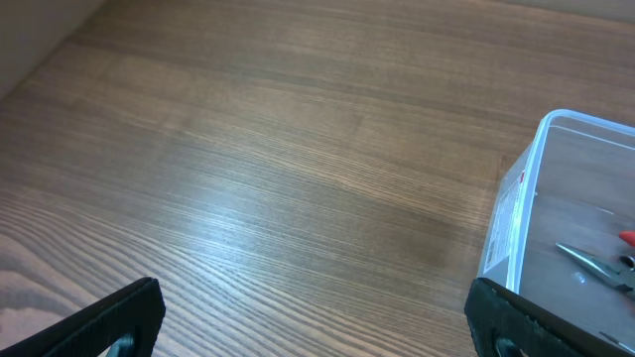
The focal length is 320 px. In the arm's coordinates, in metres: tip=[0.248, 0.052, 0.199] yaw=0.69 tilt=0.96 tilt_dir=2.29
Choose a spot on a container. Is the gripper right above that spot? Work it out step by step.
Container: at (566, 198)
Spot straight below the gripper: (326, 334)
Gap right in the image ~ 0.251 m
Gap up in the image ~ 0.128 m
Image right, in the arm's axes = (cos(yaw), sin(yaw)) = (cos(0.69), sin(0.69)) = (0.771, 0.637)
Image up, in the arm's axes = (-sin(yaw), cos(yaw)) = (-0.637, 0.771)
Move = gap right * image right + gap up * image up = 0.251 * (0.771, 0.637) + 0.128 * (-0.637, 0.771) = (0.112, 0.259) m
New position = tip + move = (0.248, 0.052) + (0.112, 0.259) = (0.360, 0.311) m
Length of the move = sqrt(0.112**2 + 0.259**2) = 0.282 m
Lined up (within 0.02 m)? 0.282 >= 0.02, so no
